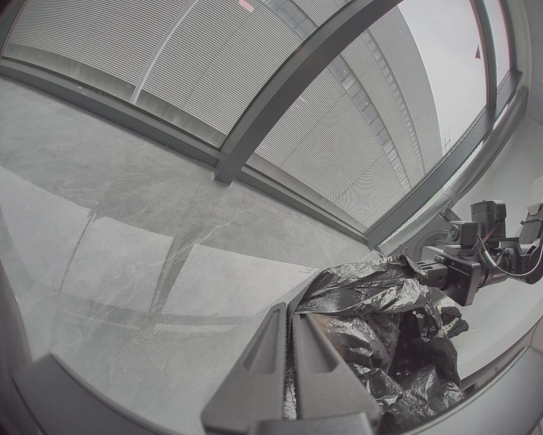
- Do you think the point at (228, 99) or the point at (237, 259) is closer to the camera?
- the point at (237, 259)
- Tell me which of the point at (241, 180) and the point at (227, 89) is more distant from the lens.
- the point at (241, 180)
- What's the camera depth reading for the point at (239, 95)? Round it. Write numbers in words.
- fifty-five centimetres
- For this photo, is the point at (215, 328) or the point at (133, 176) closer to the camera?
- the point at (215, 328)
